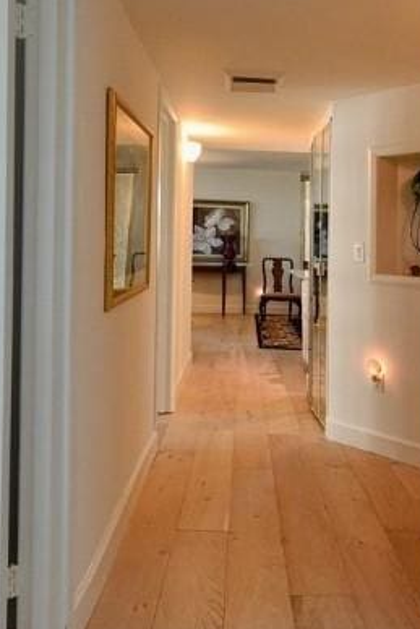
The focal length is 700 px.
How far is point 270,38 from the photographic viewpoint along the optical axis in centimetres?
301

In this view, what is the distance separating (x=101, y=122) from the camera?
230cm

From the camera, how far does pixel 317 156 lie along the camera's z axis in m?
5.06

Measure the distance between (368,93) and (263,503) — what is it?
2.38 m

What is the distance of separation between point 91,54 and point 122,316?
1052 mm

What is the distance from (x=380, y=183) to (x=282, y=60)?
1040 mm

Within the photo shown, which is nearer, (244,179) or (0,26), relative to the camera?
(0,26)

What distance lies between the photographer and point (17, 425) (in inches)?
77.4

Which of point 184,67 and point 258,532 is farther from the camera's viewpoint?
point 184,67

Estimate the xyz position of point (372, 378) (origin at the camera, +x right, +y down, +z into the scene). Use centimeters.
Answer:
(96, 38, 407)

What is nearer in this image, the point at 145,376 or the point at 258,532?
the point at 258,532

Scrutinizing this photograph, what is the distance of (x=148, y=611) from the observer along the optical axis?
2178 mm

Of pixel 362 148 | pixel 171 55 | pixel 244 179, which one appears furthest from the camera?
pixel 244 179

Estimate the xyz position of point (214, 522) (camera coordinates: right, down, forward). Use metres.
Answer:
(0.02, 0.88, 2.93)

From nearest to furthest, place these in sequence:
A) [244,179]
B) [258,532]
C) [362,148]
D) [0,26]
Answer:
1. [0,26]
2. [258,532]
3. [362,148]
4. [244,179]

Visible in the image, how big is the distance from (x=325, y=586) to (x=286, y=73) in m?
2.52

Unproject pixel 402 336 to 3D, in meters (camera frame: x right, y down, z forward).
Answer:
(1.08, 0.12, 3.82)

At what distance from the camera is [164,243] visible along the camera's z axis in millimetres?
4795

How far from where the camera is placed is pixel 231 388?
585cm

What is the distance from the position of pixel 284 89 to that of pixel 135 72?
1.23 meters

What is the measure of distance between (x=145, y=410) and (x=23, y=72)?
2.01 meters

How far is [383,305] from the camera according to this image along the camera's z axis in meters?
3.98

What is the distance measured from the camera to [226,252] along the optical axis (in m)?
10.6
